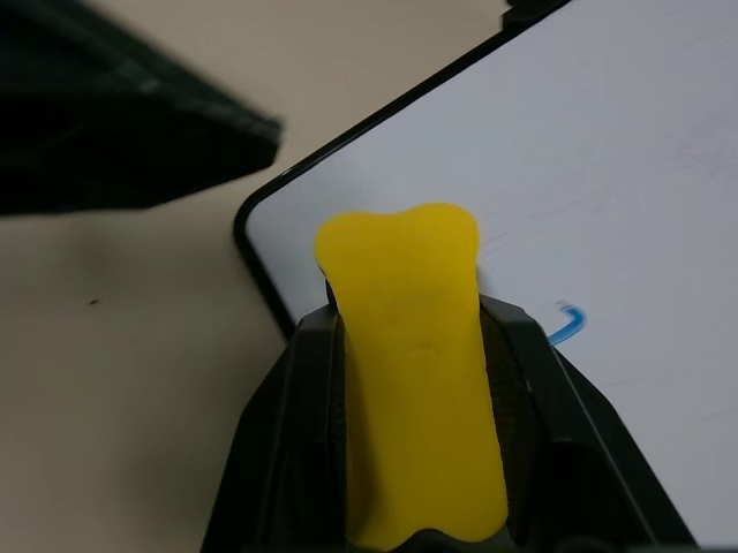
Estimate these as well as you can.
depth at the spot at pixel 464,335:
9.0 cm
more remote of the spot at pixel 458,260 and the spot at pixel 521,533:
The spot at pixel 458,260
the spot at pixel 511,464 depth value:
7.5 cm
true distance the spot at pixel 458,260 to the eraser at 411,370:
2.5 cm
